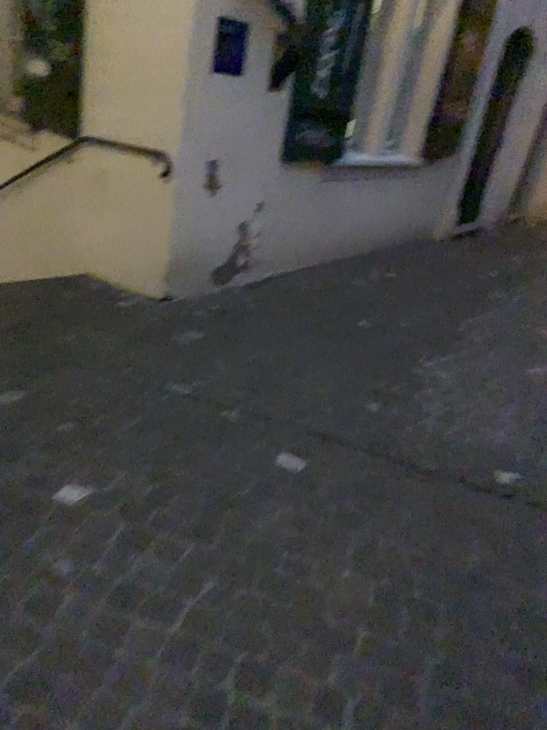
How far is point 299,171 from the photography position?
460 centimetres

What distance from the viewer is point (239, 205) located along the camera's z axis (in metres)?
4.10

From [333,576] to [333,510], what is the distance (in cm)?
34

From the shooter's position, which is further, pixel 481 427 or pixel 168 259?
pixel 168 259

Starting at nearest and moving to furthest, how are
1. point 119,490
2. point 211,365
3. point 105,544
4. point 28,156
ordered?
1. point 105,544
2. point 119,490
3. point 211,365
4. point 28,156

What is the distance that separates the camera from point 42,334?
3168mm

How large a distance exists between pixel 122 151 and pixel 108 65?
47cm

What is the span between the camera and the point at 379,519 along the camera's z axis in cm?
221

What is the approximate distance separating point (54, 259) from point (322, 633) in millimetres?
3316

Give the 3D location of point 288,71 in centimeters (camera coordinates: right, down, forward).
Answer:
(10, -190, 400)

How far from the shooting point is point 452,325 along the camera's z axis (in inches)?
182

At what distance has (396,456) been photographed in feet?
8.75

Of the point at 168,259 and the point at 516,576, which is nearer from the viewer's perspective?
the point at 516,576

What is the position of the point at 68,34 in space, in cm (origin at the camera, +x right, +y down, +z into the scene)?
(-123, -195, 363)

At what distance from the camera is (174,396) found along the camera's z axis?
273cm

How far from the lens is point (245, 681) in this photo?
58.5 inches

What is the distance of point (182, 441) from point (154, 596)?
0.80 metres

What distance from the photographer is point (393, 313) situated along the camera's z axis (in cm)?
458

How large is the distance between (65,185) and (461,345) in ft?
9.57

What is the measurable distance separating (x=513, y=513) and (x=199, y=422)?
1.34 meters

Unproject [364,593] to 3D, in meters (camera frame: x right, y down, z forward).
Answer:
(0.28, 0.73, 1.85)

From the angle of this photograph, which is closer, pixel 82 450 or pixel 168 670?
pixel 168 670

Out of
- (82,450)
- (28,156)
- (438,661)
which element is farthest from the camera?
(28,156)
